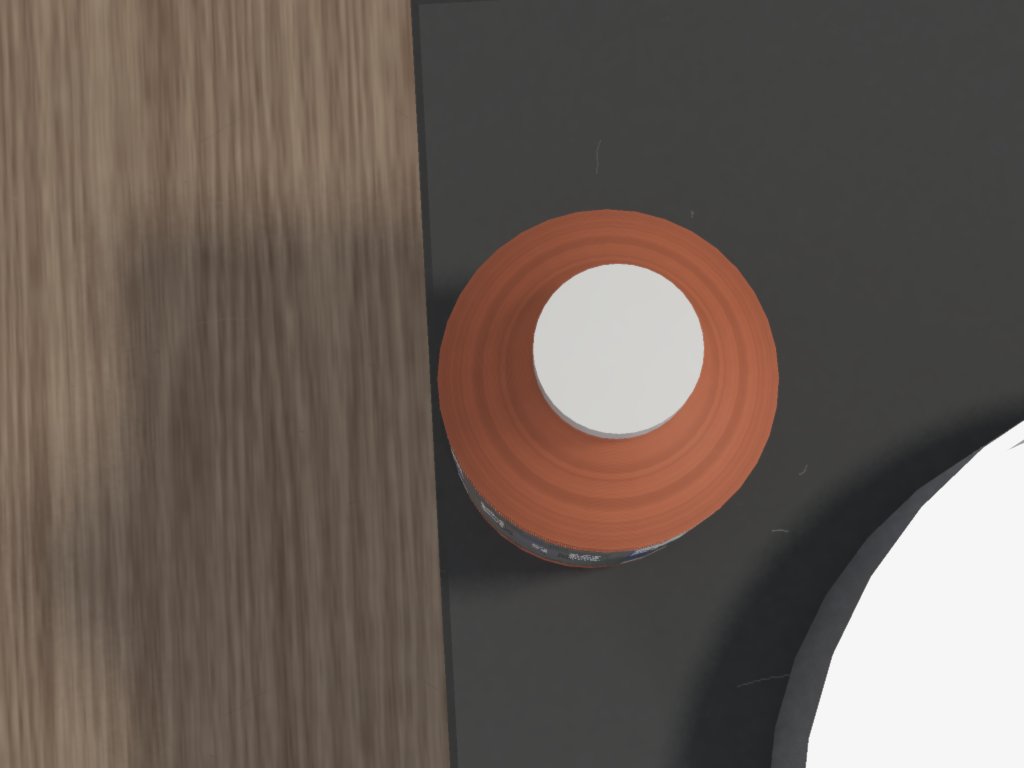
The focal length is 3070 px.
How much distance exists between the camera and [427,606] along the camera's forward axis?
1494 mm

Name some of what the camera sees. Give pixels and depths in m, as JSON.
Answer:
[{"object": "bottle", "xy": [605, 386], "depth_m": 0.540}]

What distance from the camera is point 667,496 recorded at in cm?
58.4

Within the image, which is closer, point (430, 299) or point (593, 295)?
point (593, 295)

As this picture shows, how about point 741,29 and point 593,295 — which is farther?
point 741,29

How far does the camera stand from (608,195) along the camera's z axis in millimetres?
742

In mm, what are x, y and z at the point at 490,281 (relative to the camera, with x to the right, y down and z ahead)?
(-4, -20, 594)

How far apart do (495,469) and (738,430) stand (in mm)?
47

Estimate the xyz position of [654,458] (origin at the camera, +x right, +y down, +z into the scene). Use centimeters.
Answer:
(2.6, 1.4, 57.1)

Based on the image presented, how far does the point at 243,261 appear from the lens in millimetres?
1509

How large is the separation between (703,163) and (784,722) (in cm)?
13.8

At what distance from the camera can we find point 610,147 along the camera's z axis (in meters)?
0.743

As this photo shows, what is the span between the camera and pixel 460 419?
0.593 meters

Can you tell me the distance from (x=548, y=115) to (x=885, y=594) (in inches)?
5.53

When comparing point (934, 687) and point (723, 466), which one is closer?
point (723, 466)

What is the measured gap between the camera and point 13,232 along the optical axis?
4.954ft

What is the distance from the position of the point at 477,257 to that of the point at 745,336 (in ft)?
0.533

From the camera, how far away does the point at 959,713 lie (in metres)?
0.726
